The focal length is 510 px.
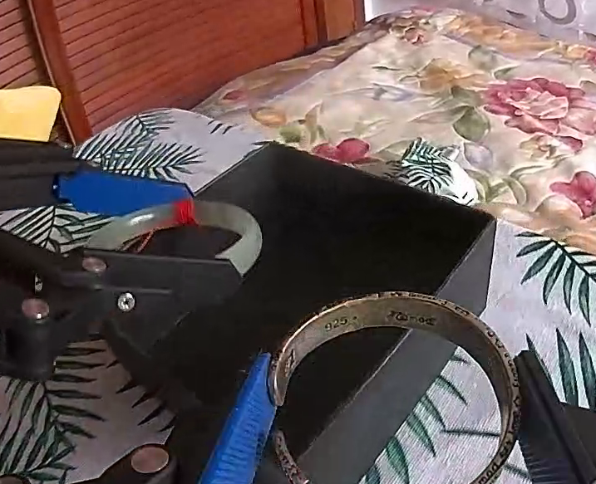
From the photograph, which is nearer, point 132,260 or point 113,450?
point 132,260

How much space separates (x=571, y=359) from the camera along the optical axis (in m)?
0.196

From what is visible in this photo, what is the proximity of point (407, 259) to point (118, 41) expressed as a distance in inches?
35.79

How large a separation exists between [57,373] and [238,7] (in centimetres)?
106.8

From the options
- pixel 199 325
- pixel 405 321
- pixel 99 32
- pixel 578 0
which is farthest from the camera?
pixel 578 0

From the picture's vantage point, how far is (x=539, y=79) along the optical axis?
101.9 centimetres

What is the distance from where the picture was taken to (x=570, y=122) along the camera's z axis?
862 millimetres

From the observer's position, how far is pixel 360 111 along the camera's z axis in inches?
37.25

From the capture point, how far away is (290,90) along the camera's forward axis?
97.8 cm

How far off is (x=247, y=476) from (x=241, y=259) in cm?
9.2

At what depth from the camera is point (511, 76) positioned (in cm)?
104.5

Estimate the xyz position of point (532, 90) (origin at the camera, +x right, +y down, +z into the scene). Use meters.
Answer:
(0.496, -0.332, 0.986)

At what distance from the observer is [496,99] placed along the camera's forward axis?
95.8 centimetres

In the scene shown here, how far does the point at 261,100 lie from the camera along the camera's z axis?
961 mm

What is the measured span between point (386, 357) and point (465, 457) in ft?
0.203

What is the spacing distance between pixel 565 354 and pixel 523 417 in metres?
0.127

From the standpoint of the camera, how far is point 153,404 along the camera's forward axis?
0.223m

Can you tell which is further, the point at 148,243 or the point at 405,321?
the point at 148,243

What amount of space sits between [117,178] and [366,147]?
2.304 ft

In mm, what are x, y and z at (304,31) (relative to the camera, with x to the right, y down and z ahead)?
(3, -568, 1305)

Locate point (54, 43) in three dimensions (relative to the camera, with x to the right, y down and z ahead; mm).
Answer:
(-465, -355, 820)

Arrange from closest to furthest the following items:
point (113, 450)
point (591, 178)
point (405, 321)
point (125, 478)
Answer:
point (125, 478) < point (405, 321) < point (113, 450) < point (591, 178)
